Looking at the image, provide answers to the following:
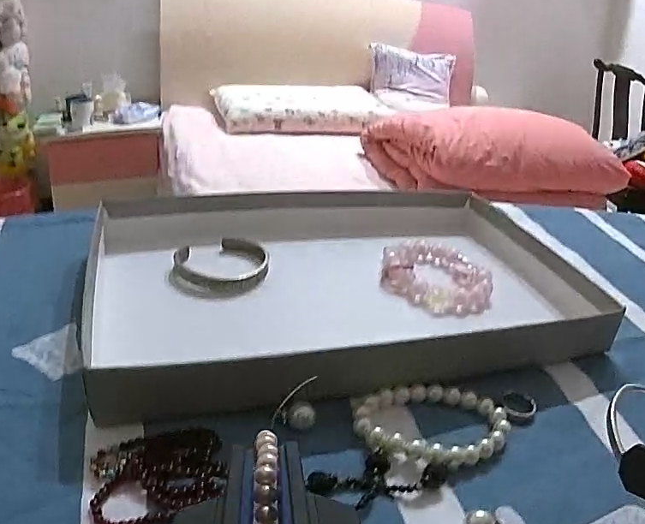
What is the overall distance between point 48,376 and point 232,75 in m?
2.09

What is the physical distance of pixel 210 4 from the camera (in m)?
1.99

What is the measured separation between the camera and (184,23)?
198.6 centimetres

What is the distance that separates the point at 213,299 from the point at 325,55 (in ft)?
6.97

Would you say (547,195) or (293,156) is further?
(293,156)

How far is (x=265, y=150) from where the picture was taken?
5.540ft

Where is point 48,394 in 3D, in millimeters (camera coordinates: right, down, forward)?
(-137, 64, 233)

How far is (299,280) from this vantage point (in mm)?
359

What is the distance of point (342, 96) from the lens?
2.12m

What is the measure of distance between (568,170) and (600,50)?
203.5 cm

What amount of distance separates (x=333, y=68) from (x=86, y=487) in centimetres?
228.6

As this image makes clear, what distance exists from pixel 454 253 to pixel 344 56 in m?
2.06

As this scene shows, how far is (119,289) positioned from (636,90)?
3.06 metres

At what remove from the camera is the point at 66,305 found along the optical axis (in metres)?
0.31

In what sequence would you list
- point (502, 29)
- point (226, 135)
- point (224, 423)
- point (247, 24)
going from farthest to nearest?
point (502, 29), point (247, 24), point (226, 135), point (224, 423)

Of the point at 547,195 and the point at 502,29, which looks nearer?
the point at 547,195

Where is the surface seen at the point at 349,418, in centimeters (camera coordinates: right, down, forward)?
(1.4, 7.5, 24.7)

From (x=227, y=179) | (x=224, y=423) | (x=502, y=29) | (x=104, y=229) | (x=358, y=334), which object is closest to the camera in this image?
(x=224, y=423)

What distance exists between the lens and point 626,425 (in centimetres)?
25.9

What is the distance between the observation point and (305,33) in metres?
2.16

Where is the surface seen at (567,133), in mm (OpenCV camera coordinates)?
(733, -395, 1431)

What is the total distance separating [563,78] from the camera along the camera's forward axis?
275.1 centimetres
